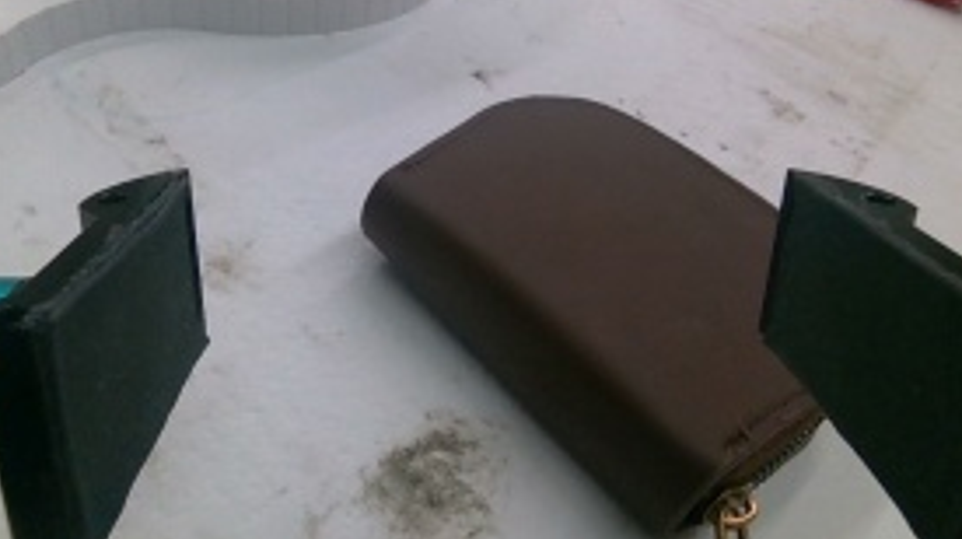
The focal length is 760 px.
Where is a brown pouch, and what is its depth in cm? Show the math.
Location: (578, 243)
Opposite edges: (465, 124), (791, 450)
Apparent size = √((791 - 465)² + (450 - 124)²) = 461 px
Actual size ≈ 10.8 cm
Depth = focal length × actual size / apparent size = 760 × 10.8 / 461 = 17.8 cm
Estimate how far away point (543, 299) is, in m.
0.164
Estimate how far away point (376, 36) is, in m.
0.288
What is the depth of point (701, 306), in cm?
16.8
